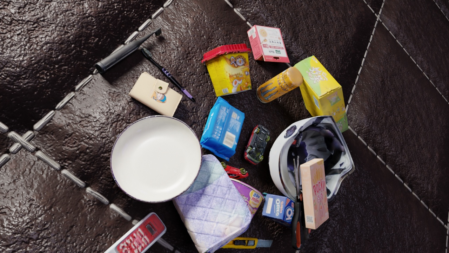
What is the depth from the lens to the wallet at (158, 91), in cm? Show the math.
Edge pixels: (136, 82), (177, 106)
True size parallel to the image plane ≈ 11.9 cm
Size in the image = √((177 - 136)² + (106 - 82)²) = 48 px
Focal length ≈ 320 px
Distance from the camera = focal length · true size / size in the image = 320 · 11.9 / 48 = 79.3 cm
